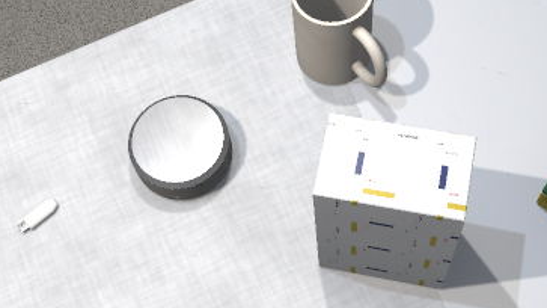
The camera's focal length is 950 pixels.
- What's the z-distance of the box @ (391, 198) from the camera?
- around 24.1 inches
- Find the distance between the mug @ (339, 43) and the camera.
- around 30.2 inches
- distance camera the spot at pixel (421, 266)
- around 28.0 inches
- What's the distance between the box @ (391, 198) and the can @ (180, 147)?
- around 9.1 inches
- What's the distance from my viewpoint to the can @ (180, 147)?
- around 30.9 inches
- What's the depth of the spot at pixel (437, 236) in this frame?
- around 25.3 inches
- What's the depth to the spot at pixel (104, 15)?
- around 78.2 inches
